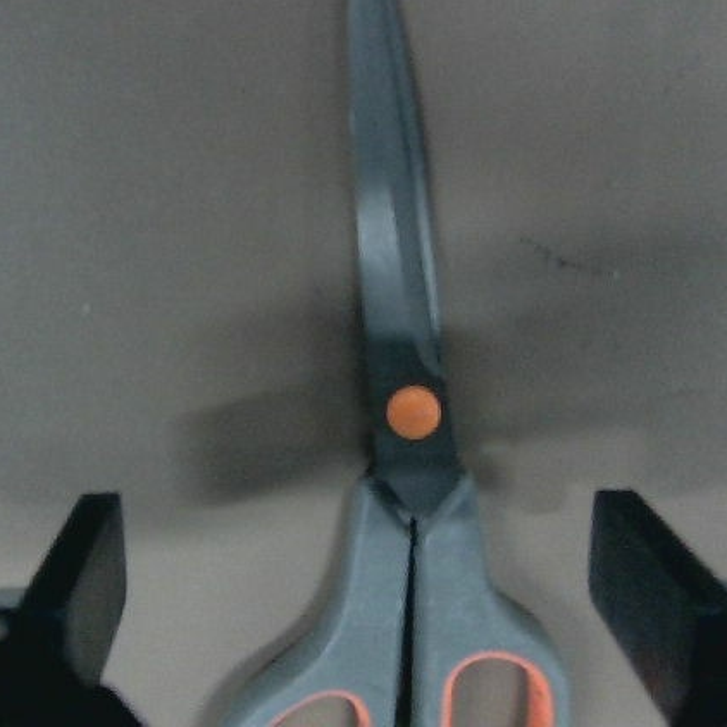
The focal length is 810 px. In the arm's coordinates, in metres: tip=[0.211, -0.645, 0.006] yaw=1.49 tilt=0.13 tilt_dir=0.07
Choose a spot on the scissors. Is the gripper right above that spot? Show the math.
Scissors: pixel (414, 614)
Where the gripper would land: (357, 503)
Offset right in the image ≈ 0.011 m
Offset up in the image ≈ -0.025 m
Image right, in the arm's axes = (cos(yaw), sin(yaw)) = (cos(1.49), sin(1.49)) = (0.081, 0.997)
Image up, in the arm's axes = (-sin(yaw), cos(yaw)) = (-0.997, 0.081)
Move = offset right × image right + offset up × image up = 0.011 × (0.081, 0.997) + (-0.025) × (-0.997, 0.081) = (0.026, 0.009) m
Goal = tip + move = (0.211, -0.645) + (0.026, 0.009) = (0.237, -0.636) m
Length of the move = √(0.026² + 0.009²) = 0.028 m
Lined up (within 0.02 m)? 0.028 ≥ 0.02, so no
